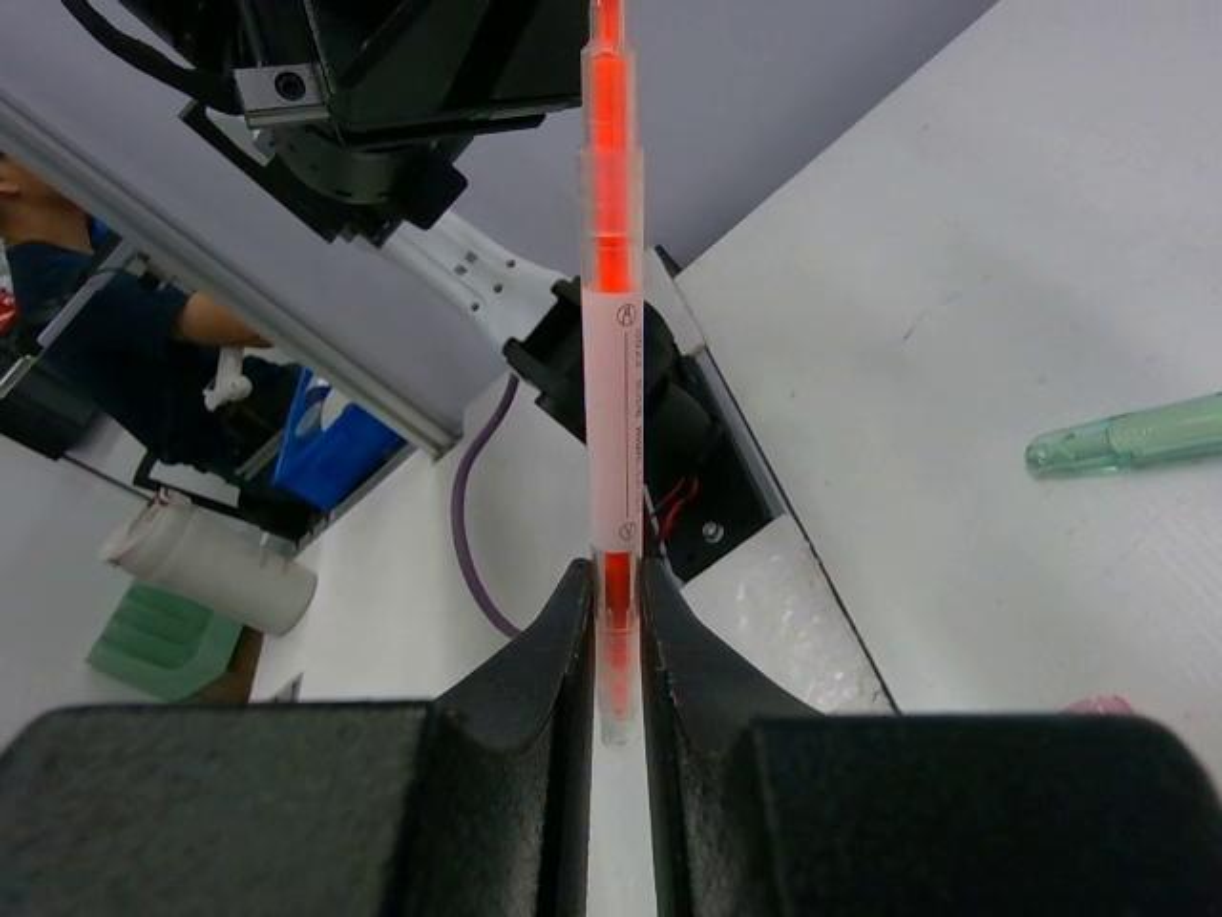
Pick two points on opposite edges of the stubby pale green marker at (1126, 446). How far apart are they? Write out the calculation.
Physical size ≈ 2.5 cm
Opposite edges: (1120, 415), (1132, 469)
Size in pixels = sqrt((1132 - 1120)^2 + (469 - 415)^2) = 55 px
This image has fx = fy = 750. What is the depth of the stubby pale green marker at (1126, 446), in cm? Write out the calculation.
Distance = focal length * physical size / size in pixels = 750 * 2.5 / 55 = 34.1 cm
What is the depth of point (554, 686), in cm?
8.5
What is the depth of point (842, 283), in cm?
53.4
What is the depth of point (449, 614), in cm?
62.5
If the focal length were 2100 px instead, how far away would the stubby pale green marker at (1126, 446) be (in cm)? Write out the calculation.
Distance = focal length * physical size / size in pixels = 2100 * 2.5 / 55 = 95.5 cm
